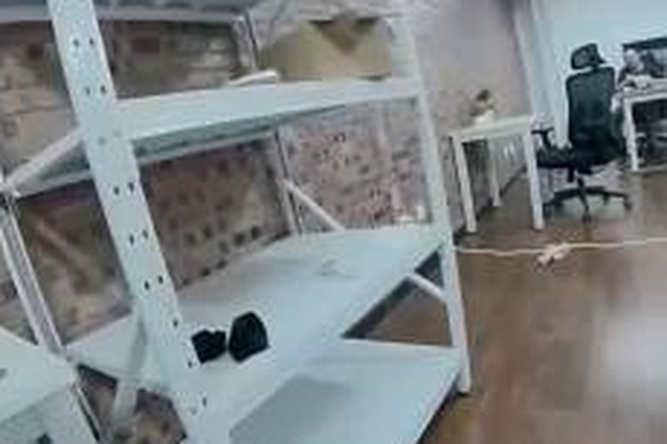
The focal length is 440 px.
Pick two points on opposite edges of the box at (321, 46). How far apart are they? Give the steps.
Real span ≈ 28.6 cm
Opposite edges: (261, 50), (386, 43)
Span in the image = √((386 − 261)² + (50 − 43)²) = 125 px
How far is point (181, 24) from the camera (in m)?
1.335
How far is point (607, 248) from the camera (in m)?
2.253
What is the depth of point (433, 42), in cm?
305.2
